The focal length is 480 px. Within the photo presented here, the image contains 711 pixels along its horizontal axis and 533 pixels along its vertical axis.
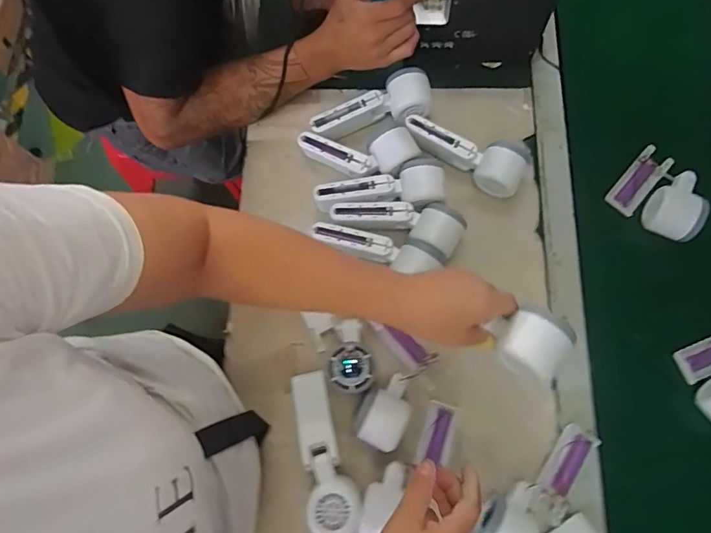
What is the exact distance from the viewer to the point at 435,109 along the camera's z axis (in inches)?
26.02

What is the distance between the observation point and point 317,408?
1.848ft

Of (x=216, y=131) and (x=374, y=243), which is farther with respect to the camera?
(x=216, y=131)

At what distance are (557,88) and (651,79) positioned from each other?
446 millimetres

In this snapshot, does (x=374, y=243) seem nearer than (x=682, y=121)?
Yes

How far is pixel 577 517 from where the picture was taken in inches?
20.86

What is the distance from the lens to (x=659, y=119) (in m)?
0.953

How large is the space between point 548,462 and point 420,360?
0.598ft

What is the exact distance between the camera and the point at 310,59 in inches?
24.71

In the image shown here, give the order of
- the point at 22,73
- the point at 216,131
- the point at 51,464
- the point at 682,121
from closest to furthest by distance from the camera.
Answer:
the point at 51,464
the point at 216,131
the point at 682,121
the point at 22,73

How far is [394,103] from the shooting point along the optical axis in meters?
0.632

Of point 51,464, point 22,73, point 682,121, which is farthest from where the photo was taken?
point 22,73

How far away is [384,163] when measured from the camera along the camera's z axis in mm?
616

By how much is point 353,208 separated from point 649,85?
75.1 centimetres

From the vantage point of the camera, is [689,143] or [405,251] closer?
[405,251]

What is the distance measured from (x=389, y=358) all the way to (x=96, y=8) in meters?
0.621

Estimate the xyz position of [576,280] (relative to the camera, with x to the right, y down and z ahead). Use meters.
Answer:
(0.283, 0.018, 0.600)

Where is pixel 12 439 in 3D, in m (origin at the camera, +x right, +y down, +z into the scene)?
(-0.140, 0.071, 0.204)

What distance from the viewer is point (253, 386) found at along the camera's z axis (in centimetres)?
59.8

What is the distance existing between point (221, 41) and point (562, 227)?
59.5 cm

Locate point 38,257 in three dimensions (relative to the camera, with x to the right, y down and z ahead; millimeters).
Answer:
(-154, -5, 239)

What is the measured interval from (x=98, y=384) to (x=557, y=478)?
1.602 ft

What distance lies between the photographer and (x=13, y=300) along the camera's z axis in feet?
0.743
